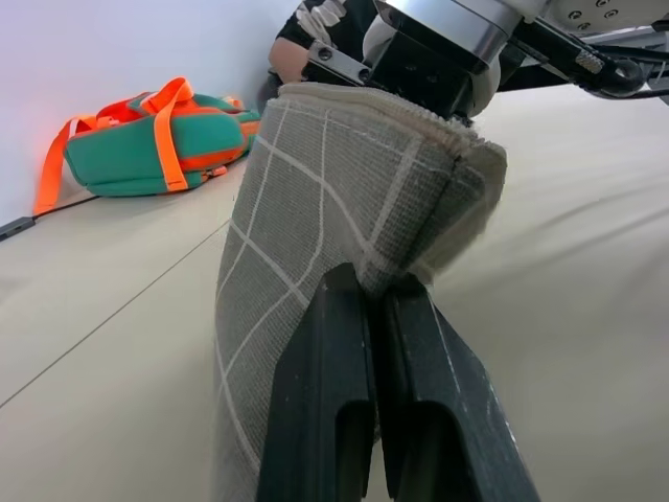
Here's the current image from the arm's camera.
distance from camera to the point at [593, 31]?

Approx. 18.3 cm.

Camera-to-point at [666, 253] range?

Approx. 22.1 cm.

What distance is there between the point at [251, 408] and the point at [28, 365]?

Approx. 22.8 cm.

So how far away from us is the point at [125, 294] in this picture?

Approx. 31.0 cm.

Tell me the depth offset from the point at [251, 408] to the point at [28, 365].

Approx. 15.2 cm.

